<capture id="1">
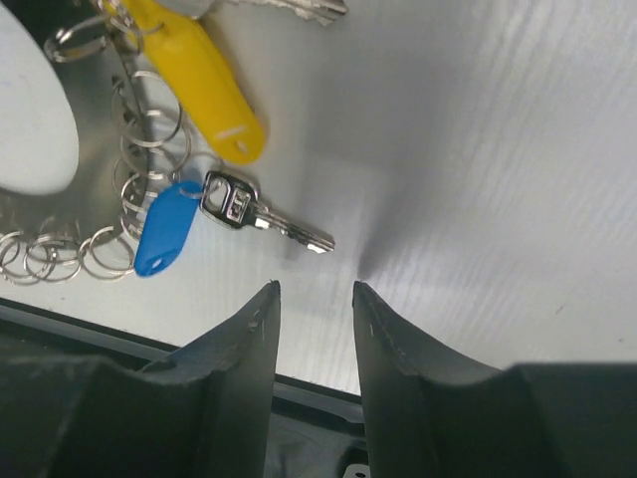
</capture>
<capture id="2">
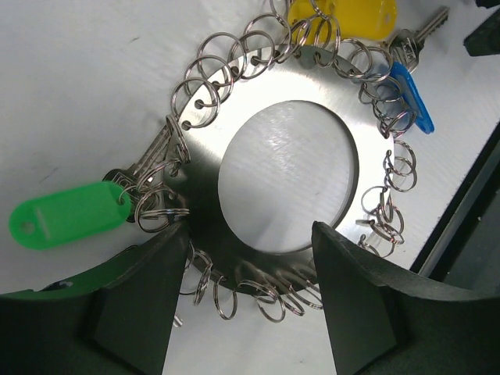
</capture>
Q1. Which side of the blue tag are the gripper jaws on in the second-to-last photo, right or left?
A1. right

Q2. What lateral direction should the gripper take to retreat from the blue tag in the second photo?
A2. left

